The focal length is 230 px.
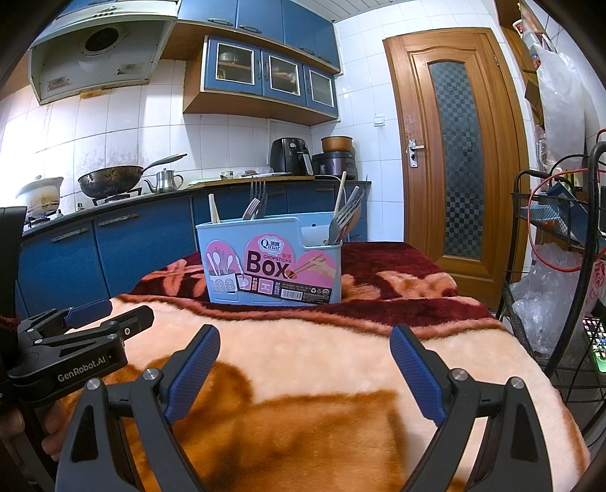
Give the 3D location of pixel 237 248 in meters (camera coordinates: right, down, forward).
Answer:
(-0.082, -0.018, 0.280)

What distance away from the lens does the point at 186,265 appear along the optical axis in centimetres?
48.3

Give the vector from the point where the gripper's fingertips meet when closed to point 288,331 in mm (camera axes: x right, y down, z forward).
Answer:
(-16, 34, 102)

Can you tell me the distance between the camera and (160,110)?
93.5 centimetres

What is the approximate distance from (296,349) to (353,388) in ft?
0.223

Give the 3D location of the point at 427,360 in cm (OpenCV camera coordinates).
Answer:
(4.8, 3.8, 7.5)

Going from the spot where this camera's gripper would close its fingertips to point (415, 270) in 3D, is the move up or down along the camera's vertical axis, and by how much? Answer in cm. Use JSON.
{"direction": "up", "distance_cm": 2.4}

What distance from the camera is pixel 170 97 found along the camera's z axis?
94.6cm

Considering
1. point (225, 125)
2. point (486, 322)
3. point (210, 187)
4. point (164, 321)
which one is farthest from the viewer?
point (225, 125)

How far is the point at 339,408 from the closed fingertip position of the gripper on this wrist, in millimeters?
67

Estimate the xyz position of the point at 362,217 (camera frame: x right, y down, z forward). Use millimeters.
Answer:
(419, -322, 1607)

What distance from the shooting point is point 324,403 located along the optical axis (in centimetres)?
14.0

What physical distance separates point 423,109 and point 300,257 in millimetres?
1425

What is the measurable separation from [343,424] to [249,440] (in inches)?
2.38

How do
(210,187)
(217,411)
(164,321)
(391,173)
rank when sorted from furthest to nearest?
(391,173) → (210,187) → (164,321) → (217,411)

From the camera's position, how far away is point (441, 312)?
23.2cm

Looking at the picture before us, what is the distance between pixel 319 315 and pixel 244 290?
0.103 meters

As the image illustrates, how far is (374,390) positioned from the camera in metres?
0.147

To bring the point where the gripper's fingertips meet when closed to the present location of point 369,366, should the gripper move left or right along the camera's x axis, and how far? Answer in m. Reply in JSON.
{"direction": "right", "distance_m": 0.053}

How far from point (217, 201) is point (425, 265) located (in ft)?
2.480

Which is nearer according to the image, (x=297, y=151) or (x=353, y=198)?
(x=353, y=198)

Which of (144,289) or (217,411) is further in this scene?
(144,289)

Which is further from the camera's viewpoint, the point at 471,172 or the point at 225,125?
the point at 225,125

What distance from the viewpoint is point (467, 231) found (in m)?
1.143

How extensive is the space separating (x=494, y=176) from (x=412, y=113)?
62.8 cm

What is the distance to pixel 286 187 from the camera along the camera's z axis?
1.071m

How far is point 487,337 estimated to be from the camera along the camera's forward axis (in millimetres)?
172
